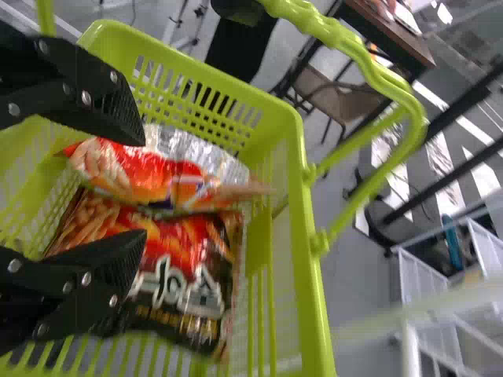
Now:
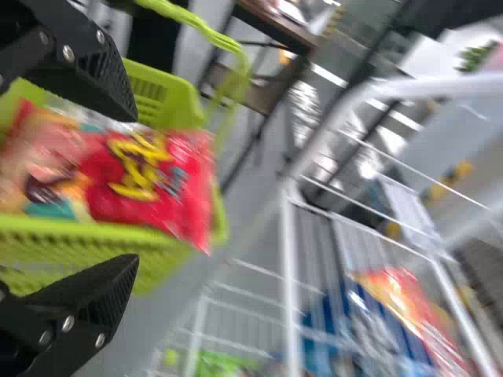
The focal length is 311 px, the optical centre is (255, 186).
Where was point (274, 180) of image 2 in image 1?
[341, 197]
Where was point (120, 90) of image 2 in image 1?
on the gripper
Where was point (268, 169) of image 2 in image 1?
[335, 183]
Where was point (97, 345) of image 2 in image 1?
on the gripper
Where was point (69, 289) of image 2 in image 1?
on the gripper
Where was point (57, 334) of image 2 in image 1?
on the gripper
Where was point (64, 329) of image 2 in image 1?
on the gripper
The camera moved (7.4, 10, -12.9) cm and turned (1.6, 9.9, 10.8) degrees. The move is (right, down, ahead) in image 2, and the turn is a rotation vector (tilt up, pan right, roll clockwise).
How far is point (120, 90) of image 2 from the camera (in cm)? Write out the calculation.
Same point in image 1: it moves with the camera, so can't triangulate
Depth by eye: about 14.9 cm
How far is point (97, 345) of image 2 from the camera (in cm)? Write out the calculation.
Same point in image 1: it moves with the camera, so can't triangulate
Depth by eye: about 13.4 cm
